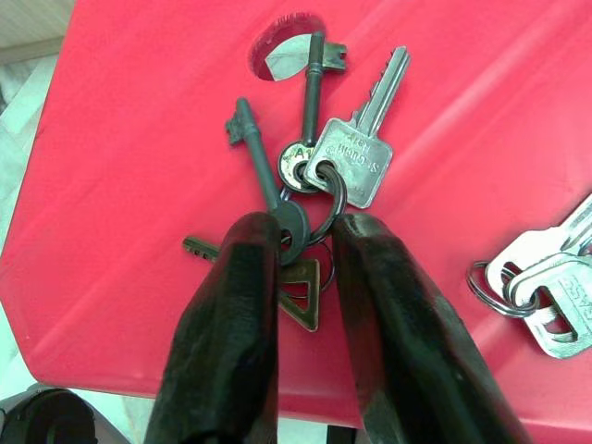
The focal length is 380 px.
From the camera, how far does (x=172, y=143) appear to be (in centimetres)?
14.5

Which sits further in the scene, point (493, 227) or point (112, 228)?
point (112, 228)

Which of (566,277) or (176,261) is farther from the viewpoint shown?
(176,261)

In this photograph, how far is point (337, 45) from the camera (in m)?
0.129

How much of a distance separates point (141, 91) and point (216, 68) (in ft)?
0.123

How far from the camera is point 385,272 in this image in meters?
0.068

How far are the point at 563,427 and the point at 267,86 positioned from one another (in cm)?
13.2

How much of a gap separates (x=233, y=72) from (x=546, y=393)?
144 mm

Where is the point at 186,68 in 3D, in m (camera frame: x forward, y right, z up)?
(0.158, -0.046, 0.063)

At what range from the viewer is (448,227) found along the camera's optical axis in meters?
0.103

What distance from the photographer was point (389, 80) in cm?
11.3

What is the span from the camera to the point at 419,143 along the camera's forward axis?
11.1cm

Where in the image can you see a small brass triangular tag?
[303,296]

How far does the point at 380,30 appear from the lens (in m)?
0.131

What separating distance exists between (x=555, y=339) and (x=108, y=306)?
0.441 ft

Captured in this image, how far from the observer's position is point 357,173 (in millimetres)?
114

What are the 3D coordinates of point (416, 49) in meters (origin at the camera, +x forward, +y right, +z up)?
(0.124, 0.041, 0.056)

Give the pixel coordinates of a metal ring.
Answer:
(340,195)
